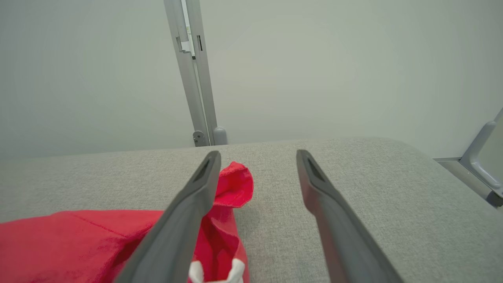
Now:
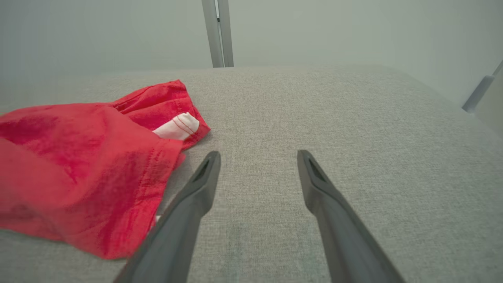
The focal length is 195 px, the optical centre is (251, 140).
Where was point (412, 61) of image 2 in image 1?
[411, 114]
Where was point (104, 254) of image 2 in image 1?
out of view
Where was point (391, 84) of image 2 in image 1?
[413, 189]
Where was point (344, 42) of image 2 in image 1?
[336, 98]
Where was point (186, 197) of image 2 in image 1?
on the gripper
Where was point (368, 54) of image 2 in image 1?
[363, 109]
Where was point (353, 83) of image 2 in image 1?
[364, 192]
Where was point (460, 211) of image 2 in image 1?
out of view
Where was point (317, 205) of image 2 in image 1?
on the gripper
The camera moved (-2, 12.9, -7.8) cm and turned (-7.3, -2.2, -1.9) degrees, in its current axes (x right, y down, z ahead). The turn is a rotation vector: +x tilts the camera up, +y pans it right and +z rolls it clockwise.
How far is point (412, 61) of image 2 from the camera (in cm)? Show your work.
In image 1: (411, 114)
Lens distortion: too large to triangulate
Depth by eye: about 64.7 cm
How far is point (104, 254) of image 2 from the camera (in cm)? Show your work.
In image 1: out of view, so can't triangulate
Depth by eye: about 12.5 cm
